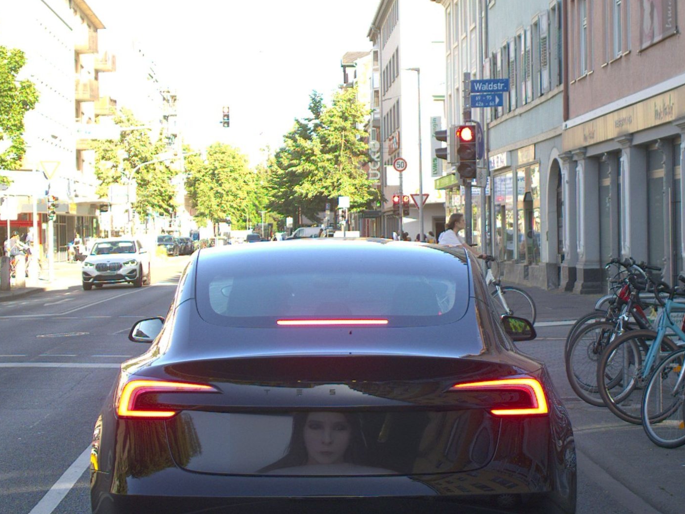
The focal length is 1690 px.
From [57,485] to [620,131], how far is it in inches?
1016

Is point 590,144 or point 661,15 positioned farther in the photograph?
point 590,144

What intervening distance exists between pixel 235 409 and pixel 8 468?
17.8ft

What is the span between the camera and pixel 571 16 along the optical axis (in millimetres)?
42070

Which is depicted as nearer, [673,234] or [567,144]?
[673,234]

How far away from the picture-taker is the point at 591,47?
38846 mm

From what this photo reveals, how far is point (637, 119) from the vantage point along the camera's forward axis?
108 feet

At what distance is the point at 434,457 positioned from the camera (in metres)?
5.77

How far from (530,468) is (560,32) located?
37.5 meters

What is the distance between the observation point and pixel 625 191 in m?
35.1

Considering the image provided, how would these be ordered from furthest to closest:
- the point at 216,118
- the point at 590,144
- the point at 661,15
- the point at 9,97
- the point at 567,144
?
the point at 216,118 > the point at 9,97 > the point at 567,144 > the point at 590,144 > the point at 661,15

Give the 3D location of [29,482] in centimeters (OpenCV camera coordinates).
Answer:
(-189, 135, 1014)

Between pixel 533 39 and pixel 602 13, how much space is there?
10247 mm

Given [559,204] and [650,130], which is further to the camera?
[559,204]

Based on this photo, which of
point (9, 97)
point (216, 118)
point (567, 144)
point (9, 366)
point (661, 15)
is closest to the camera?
point (9, 366)

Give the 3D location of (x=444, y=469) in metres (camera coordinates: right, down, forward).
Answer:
(0.35, 0.72, 5.74)

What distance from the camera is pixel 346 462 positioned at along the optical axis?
5.75m

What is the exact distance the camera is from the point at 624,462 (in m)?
10.8

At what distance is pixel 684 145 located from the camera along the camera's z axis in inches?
1189

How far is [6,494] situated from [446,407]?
4573 millimetres

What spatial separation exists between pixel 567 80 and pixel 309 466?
1460 inches

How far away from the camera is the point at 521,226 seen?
168ft

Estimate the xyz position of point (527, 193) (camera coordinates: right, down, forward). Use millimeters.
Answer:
(5400, -1827, 49241)
